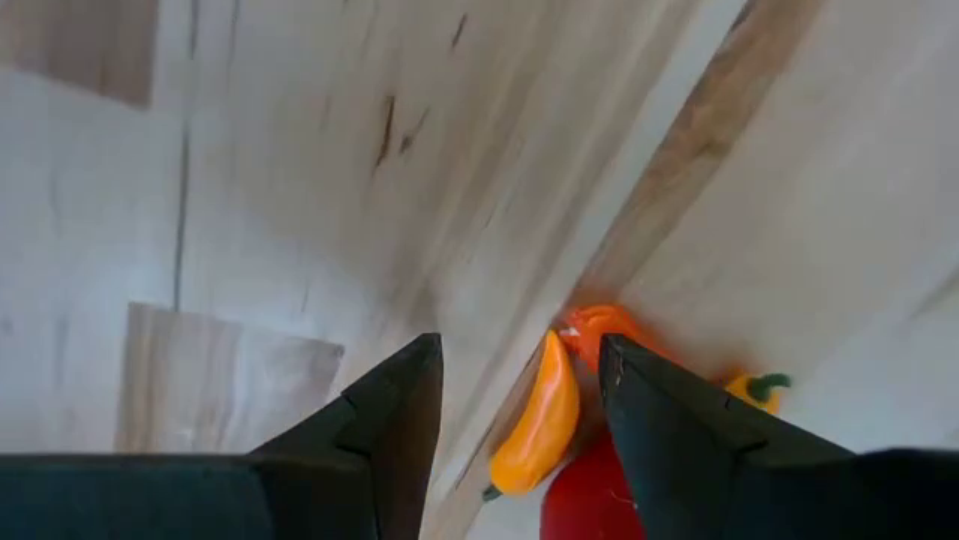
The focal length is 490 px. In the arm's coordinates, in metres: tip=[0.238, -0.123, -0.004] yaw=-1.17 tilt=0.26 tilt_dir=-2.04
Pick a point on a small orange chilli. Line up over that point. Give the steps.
Small orange chilli: at (541, 432)
Going straight down, the gripper lands at: (519, 335)
Offset right in the image ~ 0.004 m
Offset up in the image ~ -0.026 m
Image right, in the arm's axes = (cos(yaw), sin(yaw)) = (cos(-1.17), sin(-1.17)) = (0.390, -0.921)
Image up, in the arm's axes = (-sin(yaw), cos(yaw)) = (0.921, 0.390)
Move = offset right * image right + offset up * image up = 0.004 * (0.390, -0.921) + (-0.026) * (0.921, 0.390) = (-0.022, -0.014) m
Goal = tip + move = (0.238, -0.123) + (-0.022, -0.014) = (0.216, -0.137) m
Length of the move = sqrt((-0.022)**2 + (-0.014)**2) = 0.026 m
Lined up before moving (within 0.02 m)? 0.026 >= 0.02, so no
